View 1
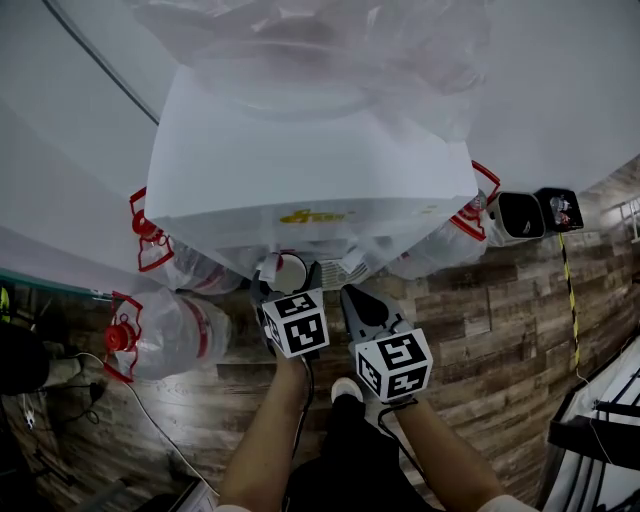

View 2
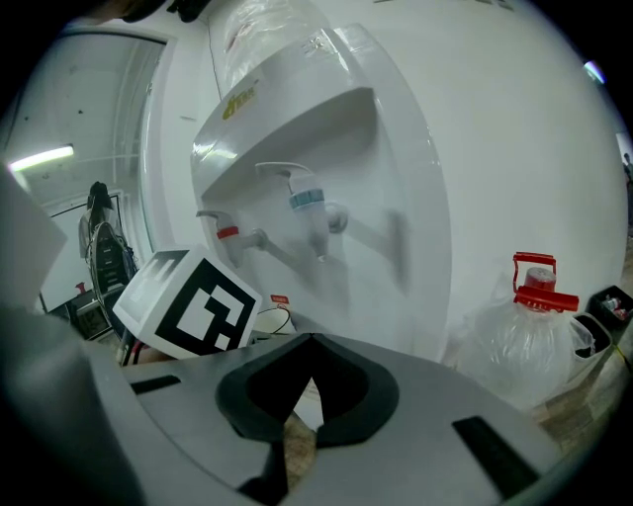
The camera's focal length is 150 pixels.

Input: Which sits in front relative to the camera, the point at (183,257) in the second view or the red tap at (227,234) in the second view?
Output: point at (183,257) in the second view
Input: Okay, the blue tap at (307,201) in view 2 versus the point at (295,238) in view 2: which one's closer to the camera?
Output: blue tap at (307,201) in view 2
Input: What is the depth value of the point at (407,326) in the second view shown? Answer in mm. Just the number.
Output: 128
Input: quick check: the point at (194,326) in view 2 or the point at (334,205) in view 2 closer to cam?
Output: point at (194,326) in view 2
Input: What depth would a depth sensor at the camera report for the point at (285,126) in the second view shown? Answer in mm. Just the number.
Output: 98
